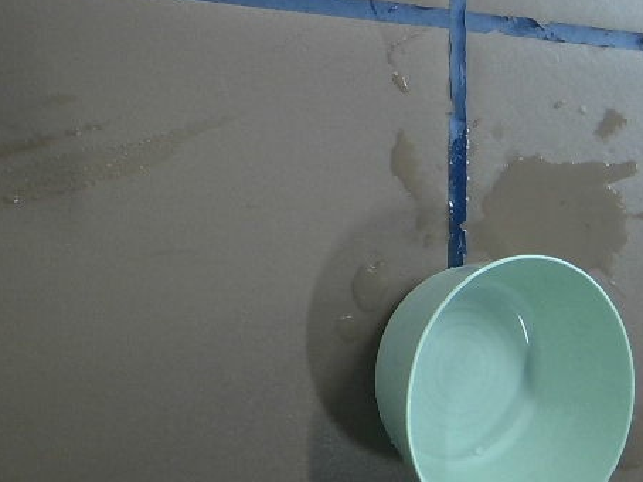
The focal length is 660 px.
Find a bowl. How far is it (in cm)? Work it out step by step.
Position in the image: (506, 367)
Edges: (377, 368), (632, 368)
Size in the image = 632 − 377 = 255 px
Actual size ≈ 11.8 cm
Depth = focal length × actual size / size in the image = 660 × 11.8 / 255 = 30.5 cm
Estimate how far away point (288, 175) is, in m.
0.294
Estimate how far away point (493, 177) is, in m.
0.331
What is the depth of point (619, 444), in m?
0.293
